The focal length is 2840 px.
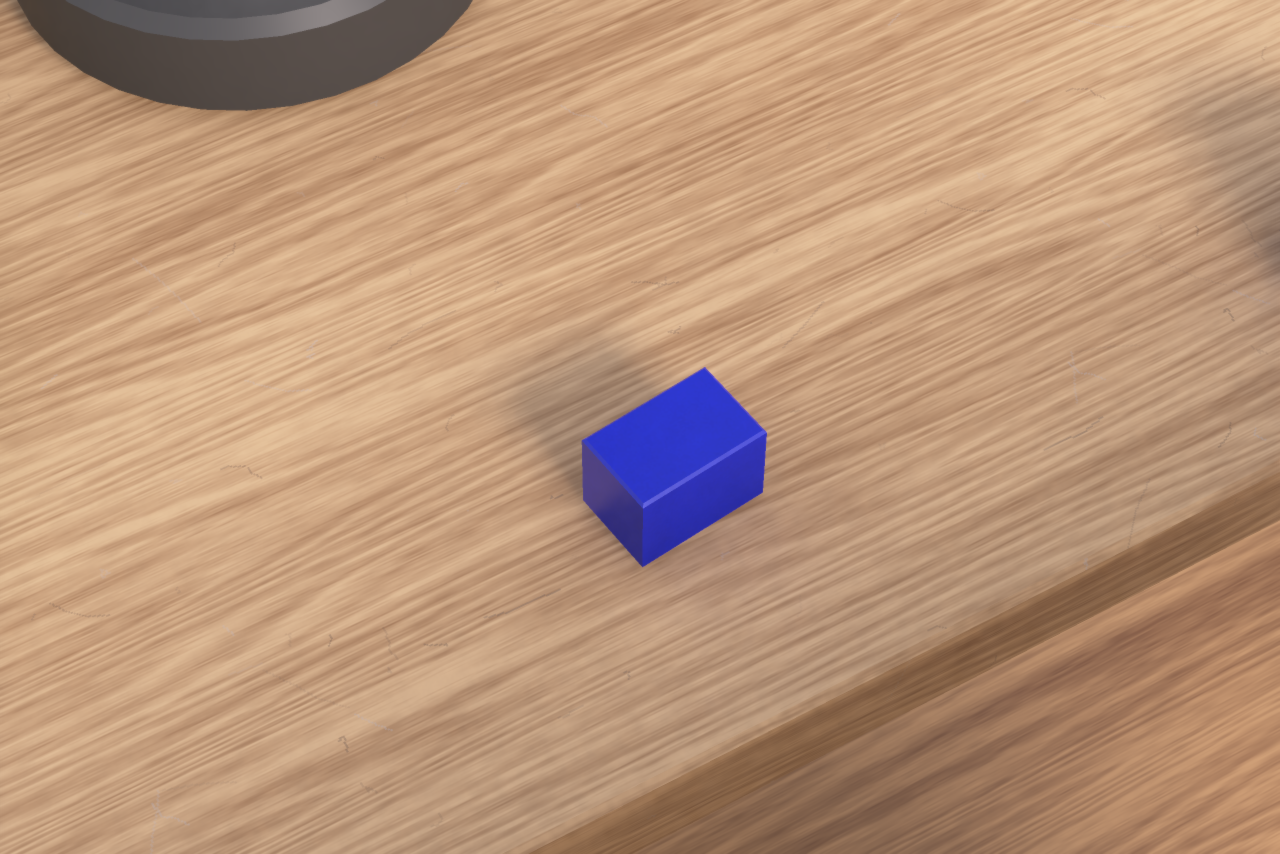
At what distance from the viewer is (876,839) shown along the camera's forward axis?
1397 mm

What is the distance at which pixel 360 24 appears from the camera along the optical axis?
74.7cm

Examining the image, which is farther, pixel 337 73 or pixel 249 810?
pixel 337 73

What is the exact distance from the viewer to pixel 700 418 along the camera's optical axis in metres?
0.673

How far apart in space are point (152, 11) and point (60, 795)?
0.214 m

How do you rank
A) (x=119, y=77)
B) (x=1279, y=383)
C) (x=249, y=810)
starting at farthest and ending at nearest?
(x=119, y=77) > (x=1279, y=383) > (x=249, y=810)

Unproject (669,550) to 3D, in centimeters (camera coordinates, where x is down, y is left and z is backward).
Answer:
(3.0, -0.7, -68.2)

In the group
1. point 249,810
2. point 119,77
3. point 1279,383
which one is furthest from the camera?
point 119,77

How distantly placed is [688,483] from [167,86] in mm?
194

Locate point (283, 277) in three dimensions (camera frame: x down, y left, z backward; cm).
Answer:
(-3.8, 9.2, -73.2)

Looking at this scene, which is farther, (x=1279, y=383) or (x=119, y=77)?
(x=119, y=77)

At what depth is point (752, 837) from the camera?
1.398 m

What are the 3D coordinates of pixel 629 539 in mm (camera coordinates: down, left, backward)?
(27, 2, -677)

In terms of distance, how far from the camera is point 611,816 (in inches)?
25.43

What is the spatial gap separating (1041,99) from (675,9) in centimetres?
10.4

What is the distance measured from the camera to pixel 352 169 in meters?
0.753

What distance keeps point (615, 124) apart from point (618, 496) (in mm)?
136

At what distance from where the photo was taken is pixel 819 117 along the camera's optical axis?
765 mm

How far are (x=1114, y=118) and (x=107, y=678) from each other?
0.307 metres

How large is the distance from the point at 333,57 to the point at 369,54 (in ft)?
0.036

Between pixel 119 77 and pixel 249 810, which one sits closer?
pixel 249 810

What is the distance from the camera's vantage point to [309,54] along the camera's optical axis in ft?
2.454

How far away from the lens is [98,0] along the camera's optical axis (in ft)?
2.436
